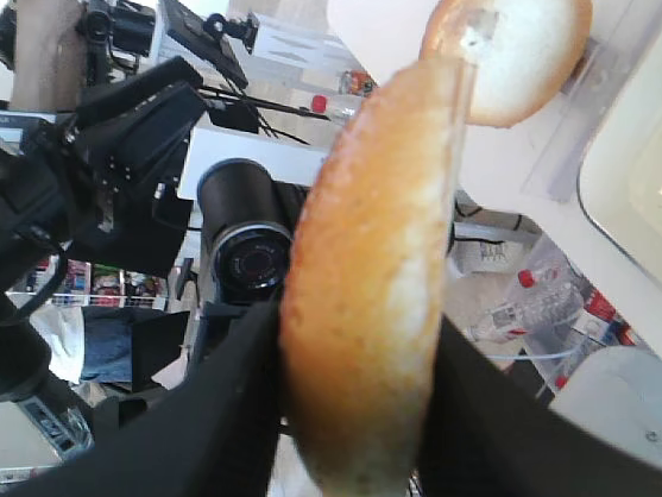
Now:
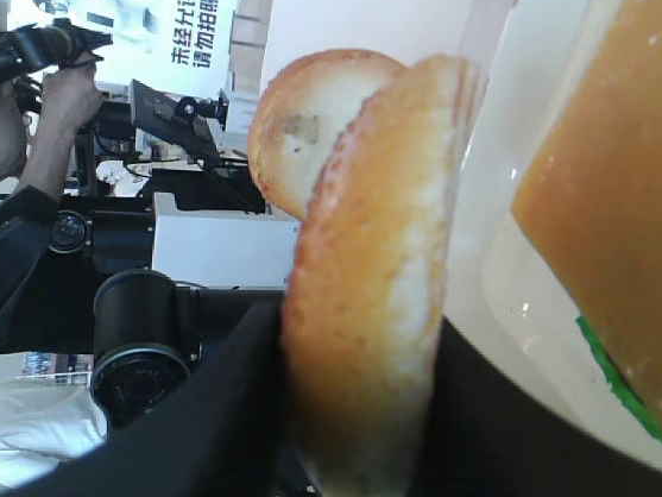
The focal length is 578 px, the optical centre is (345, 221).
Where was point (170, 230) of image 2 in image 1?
[206, 144]
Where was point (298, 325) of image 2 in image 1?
moved
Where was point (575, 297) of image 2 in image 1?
out of view
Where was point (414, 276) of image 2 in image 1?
moved
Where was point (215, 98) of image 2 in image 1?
[244, 19]
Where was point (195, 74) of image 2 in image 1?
out of view
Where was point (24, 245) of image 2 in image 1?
[178, 109]
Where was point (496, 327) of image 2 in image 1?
[643, 222]
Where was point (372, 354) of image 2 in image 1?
moved
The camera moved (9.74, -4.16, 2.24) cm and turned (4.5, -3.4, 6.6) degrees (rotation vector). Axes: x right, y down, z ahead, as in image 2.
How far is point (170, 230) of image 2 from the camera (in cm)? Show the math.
Match in image 1: (206, 144)
Lens distortion: small
Corrected for the turn = (206, 144) rotated by (-4.5, 3.4, -6.6) degrees = (237, 205)
Parallax in x = 237 - 170 = 67 px
Pixels from centre = 237 - 345 = -108 px
Depth = (focal length × move right - pixels from centre × move ahead) / parallax = (578 × 9.74 - (-108) × 2.24) / 67 = (5629.72 - (-241.92)) / 67 = 5871.64 / 67 = 87.6 cm
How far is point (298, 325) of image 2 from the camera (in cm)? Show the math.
Match in image 1: it moved, so can't triangulate
Depth by eye ≈ 9.3 cm
